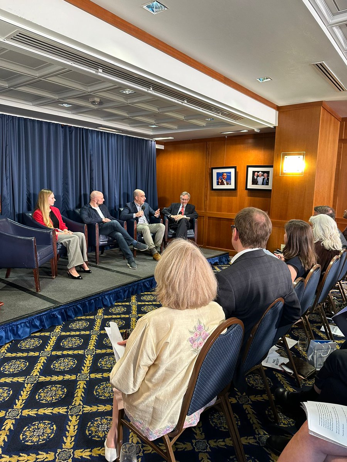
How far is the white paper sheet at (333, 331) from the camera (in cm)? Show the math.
Edge pixels: (320, 328), (344, 336)
True size: about 25.8 cm
Size in the image = sqrt((344 - 320)^2 + (336 - 328)^2) = 25 px
Focal length: about 330 px
Depth = focal length * true size / size in the image = 330 * 25.8 / 25 = 340.6 cm
